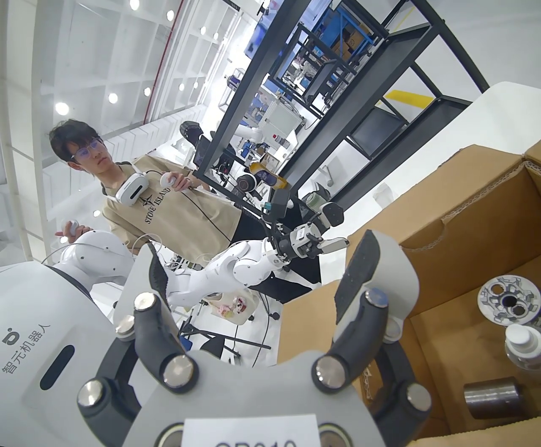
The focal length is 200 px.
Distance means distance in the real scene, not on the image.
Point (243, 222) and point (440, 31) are 97 centimetres apart.
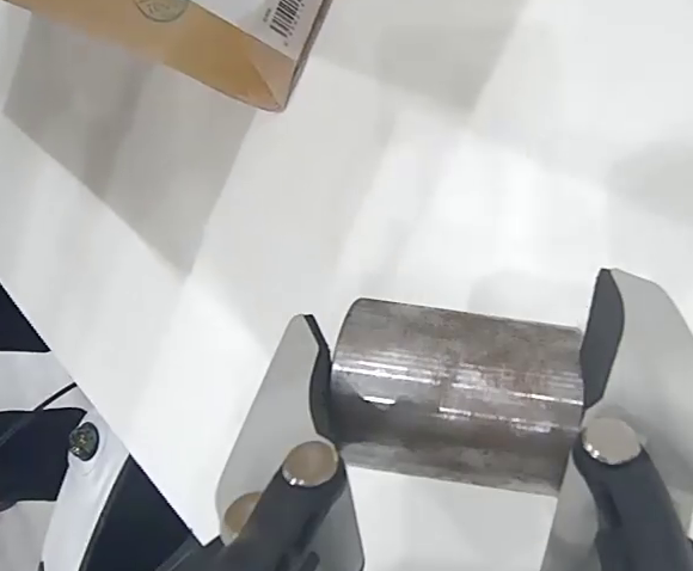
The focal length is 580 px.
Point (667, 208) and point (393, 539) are 16 centimetres apart.
